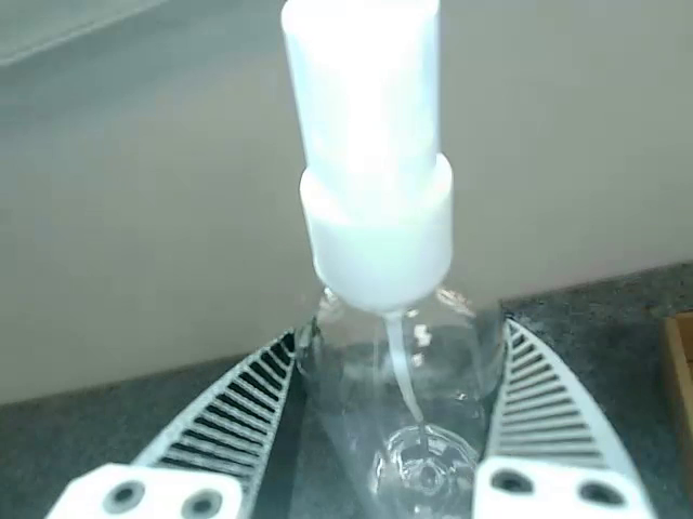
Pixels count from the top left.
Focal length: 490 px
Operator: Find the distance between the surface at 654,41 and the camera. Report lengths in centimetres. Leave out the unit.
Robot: 22.5
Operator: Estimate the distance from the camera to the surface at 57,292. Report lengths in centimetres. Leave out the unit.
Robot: 33.9
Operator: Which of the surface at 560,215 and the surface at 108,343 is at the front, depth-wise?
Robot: surface at 560,215
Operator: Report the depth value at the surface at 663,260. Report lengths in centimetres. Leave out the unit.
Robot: 32.8
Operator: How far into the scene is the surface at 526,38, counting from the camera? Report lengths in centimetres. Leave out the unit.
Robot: 22.3
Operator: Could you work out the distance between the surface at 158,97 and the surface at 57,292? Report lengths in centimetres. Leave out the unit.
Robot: 17.9
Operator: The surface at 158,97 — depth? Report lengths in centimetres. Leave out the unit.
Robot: 23.7
